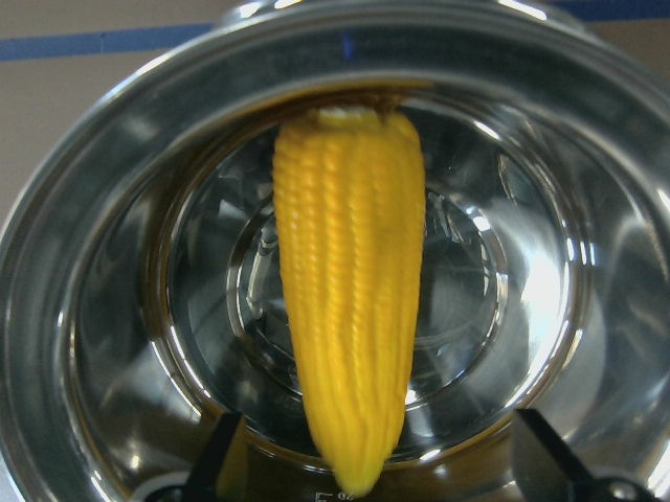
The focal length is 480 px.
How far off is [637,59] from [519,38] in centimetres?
15.7

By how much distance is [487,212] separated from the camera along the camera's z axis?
21.1 centimetres

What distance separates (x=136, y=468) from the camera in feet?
0.605

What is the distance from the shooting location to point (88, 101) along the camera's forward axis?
0.789 feet

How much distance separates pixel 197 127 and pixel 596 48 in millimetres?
101

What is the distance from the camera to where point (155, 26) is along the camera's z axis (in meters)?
0.229

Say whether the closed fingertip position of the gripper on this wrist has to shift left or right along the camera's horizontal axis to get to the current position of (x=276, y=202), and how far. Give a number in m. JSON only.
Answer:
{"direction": "left", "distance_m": 0.034}

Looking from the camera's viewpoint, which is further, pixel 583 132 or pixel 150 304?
pixel 150 304

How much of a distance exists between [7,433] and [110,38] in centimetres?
17.9

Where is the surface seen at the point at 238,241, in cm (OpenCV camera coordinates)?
(-4.6, -0.4, 22.0)

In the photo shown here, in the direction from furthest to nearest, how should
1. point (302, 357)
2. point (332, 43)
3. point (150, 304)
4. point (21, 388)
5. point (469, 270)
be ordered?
point (469, 270)
point (150, 304)
point (302, 357)
point (21, 388)
point (332, 43)

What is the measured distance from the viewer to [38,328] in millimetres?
144

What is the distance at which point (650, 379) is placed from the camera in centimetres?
17.6

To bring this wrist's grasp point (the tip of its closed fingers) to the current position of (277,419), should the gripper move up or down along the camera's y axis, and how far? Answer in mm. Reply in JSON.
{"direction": "down", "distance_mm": 25}

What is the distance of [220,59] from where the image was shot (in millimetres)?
116

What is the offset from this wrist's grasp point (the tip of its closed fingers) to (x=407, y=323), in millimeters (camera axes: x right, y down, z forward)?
(13, -31, 18)

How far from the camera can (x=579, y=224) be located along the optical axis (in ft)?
0.611

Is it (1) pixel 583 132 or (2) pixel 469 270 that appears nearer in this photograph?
(1) pixel 583 132

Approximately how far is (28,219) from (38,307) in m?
0.031

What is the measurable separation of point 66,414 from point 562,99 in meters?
0.179

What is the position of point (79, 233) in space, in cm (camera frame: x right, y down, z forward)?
(-7.3, -0.5, 13.6)

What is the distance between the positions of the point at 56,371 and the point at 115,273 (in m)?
0.039

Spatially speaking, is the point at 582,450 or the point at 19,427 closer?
the point at 19,427

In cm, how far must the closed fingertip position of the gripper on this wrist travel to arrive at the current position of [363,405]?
1.9

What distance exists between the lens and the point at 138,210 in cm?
17.0

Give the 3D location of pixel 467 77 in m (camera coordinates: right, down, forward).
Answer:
(0.033, -0.045, 0.126)

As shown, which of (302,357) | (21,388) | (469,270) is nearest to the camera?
(21,388)
